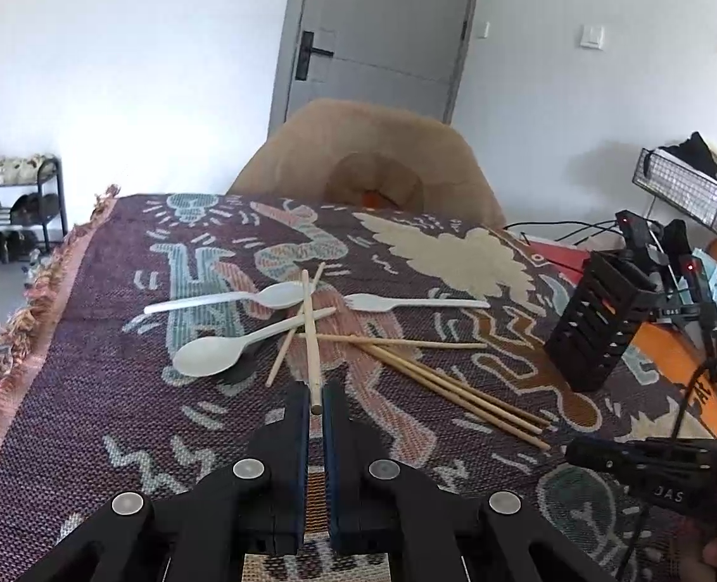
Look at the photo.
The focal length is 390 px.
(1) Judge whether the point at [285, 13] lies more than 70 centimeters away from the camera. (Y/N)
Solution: Y
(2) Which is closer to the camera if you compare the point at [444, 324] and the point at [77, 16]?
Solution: the point at [444, 324]
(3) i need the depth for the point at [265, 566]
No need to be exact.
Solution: 16 centimeters
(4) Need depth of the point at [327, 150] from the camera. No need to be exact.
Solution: 77 centimeters
